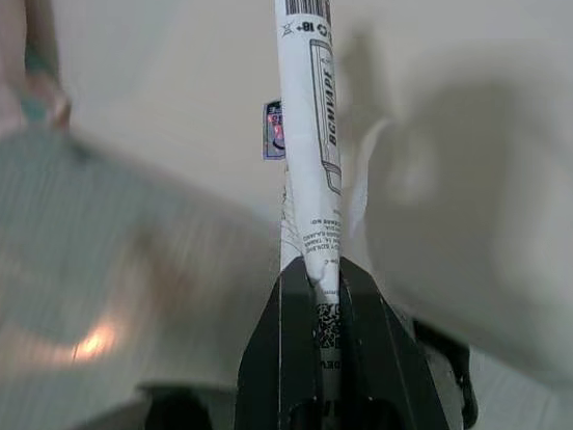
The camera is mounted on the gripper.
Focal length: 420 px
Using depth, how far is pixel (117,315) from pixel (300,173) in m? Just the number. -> 0.963
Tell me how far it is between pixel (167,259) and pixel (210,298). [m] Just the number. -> 0.132
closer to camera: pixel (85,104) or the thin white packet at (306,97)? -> thin white packet at (306,97)
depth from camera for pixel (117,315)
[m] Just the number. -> 0.949
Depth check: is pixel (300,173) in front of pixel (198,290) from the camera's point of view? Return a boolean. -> true
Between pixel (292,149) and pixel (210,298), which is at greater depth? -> pixel (210,298)
